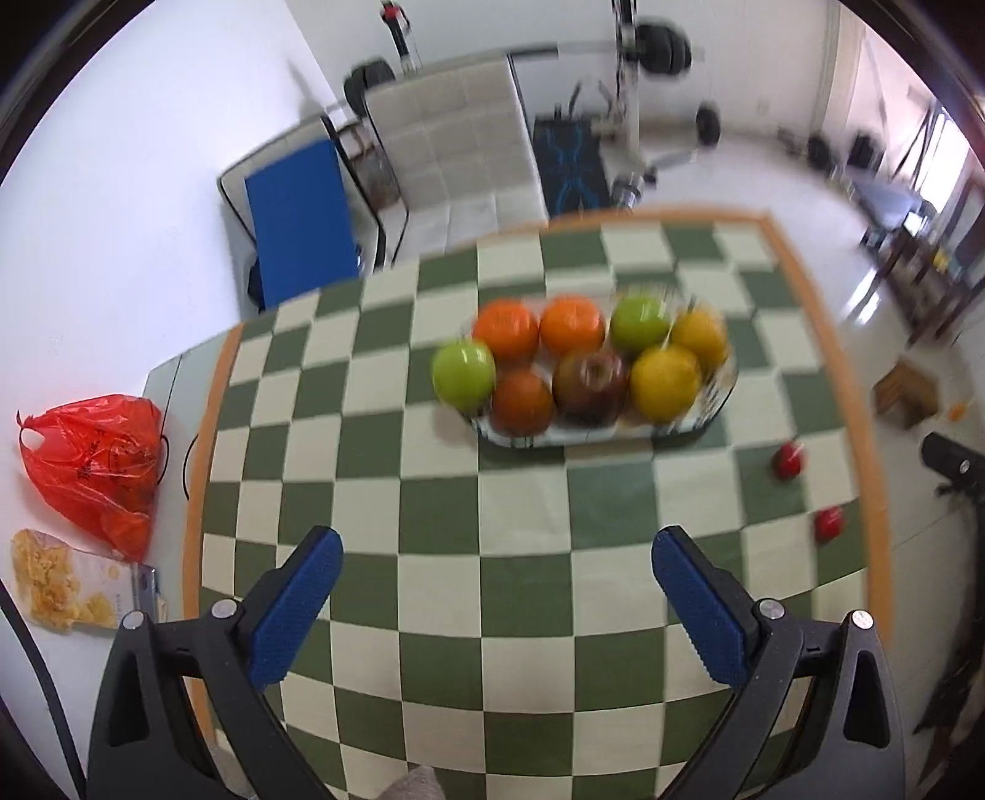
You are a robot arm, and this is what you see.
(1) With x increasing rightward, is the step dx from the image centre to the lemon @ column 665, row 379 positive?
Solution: yes
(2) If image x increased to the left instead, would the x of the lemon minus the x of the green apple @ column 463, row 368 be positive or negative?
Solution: negative
